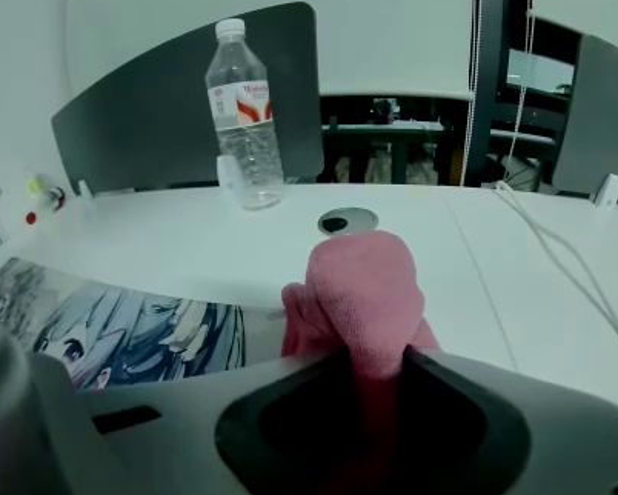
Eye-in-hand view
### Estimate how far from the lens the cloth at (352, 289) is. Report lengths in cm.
11.2 cm

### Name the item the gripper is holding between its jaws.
a pink cloth

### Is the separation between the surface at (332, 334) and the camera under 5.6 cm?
No

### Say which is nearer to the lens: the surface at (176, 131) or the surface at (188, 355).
The surface at (188, 355)

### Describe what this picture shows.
A gripper with black jaws holds a pink cloth over a white desk, with a clear plastic bottle, an anime-style printed mat and a grey divider panel nearby.

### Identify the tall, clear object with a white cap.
It is a plastic bottle with a red and white label.

